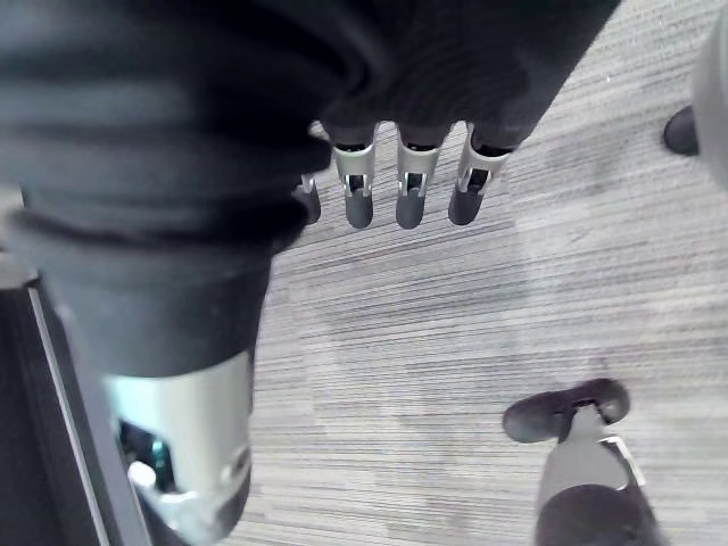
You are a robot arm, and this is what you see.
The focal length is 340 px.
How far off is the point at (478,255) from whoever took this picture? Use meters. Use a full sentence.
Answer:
The distance between the lens and the point at (478,255) is 0.584 meters.
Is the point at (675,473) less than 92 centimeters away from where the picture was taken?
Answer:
yes
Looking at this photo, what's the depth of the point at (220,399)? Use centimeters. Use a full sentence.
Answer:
From the lens, the point at (220,399) is about 8.0 centimeters away.
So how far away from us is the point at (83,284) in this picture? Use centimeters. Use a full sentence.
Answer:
The depth of the point at (83,284) is 6.1 centimeters.
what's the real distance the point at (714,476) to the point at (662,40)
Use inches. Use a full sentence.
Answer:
From the point at (714,476) to the point at (662,40) it is 24.4 inches.
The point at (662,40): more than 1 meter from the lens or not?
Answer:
no
